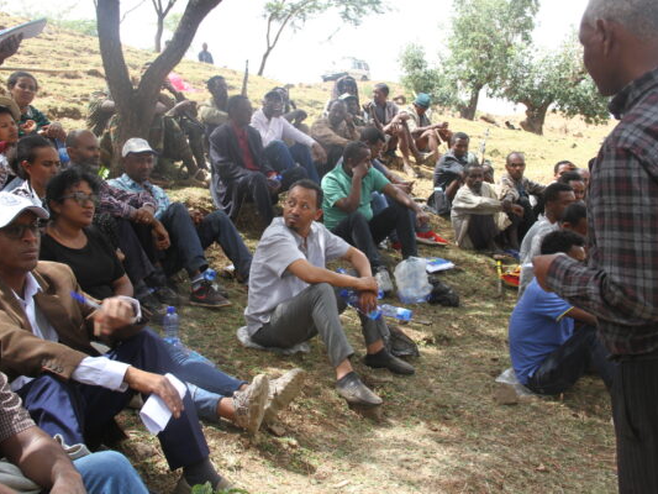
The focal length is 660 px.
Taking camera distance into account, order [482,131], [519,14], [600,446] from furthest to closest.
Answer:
[519,14]
[482,131]
[600,446]

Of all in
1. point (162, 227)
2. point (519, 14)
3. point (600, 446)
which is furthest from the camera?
point (519, 14)

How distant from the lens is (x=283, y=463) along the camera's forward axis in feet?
11.6

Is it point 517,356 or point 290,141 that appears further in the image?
point 290,141

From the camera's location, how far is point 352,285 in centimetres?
459

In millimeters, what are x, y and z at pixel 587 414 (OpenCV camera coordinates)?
(1843, 1195, 4656)

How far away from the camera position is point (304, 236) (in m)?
4.90

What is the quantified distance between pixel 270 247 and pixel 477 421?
6.10 feet

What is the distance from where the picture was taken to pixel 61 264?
323cm

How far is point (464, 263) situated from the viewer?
8.40 m

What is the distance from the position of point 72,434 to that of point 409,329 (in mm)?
3914

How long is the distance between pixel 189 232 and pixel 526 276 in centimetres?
282

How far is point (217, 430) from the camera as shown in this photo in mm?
3632

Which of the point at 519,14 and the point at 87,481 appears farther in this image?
the point at 519,14

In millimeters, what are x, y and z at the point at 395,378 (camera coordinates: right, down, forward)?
(496, 978, 4878)

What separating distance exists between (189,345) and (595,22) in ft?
11.9

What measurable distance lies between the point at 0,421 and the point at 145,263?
2923 mm

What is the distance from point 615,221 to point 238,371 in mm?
3183

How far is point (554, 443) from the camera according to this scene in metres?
4.25

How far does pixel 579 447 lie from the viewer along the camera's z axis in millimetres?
4246

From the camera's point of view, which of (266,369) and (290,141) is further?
(290,141)

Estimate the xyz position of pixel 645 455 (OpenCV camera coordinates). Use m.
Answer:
(0.92, 0.61, 1.90)

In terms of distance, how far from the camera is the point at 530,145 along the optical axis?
1650 centimetres
